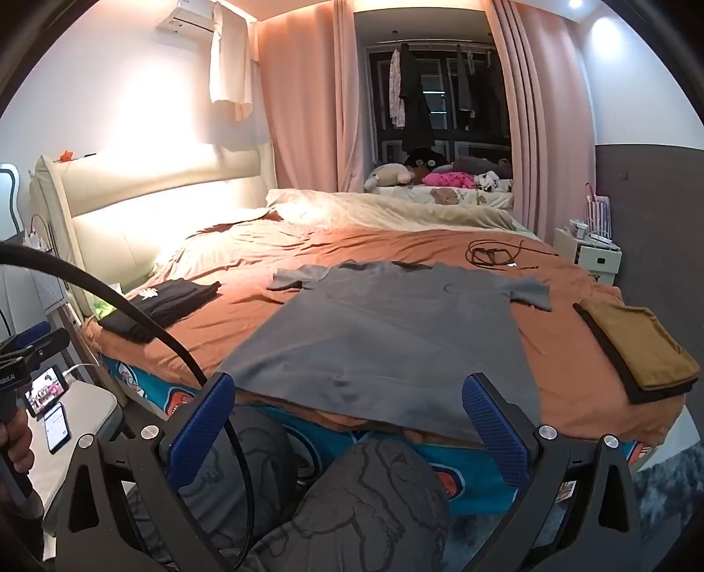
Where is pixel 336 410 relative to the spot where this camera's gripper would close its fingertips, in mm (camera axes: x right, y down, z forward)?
(-15, 107, 203)

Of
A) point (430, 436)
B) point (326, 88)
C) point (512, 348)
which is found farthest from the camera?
point (326, 88)

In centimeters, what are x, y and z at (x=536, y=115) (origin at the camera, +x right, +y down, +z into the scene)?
(125.6, -121.9, 118.8)

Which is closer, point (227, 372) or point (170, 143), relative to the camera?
point (227, 372)

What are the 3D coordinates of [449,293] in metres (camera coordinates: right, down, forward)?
(0.256, -0.013, 0.660)

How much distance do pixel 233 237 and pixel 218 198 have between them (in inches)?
20.18

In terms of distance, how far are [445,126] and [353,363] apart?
9.116 ft

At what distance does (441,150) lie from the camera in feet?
7.78

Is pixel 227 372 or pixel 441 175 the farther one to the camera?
pixel 441 175

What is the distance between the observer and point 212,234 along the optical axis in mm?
1113

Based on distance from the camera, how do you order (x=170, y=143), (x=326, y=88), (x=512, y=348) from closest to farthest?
(x=512, y=348)
(x=170, y=143)
(x=326, y=88)

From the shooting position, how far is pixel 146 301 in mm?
594

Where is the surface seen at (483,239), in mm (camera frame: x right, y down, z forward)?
(594, -258, 1078)

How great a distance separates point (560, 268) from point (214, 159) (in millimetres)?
1870

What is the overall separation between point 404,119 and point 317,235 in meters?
1.37

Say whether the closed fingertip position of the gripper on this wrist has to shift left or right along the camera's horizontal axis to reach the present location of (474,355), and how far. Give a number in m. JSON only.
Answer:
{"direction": "right", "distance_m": 0.213}

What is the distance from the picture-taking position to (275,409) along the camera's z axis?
0.36m

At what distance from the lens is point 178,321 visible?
22.67 inches

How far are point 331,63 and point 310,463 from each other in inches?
86.39

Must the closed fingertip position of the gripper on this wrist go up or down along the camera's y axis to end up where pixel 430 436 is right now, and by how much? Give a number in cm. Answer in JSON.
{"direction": "down", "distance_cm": 13.4}

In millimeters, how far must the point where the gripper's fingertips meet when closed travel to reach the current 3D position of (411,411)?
220

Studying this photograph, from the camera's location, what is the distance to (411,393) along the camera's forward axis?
12.92 inches

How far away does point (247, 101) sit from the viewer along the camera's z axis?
1404 millimetres

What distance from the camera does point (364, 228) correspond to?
4.304ft

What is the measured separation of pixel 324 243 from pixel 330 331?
733 millimetres

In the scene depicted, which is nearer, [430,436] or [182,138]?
[430,436]

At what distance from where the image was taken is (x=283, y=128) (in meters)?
1.76
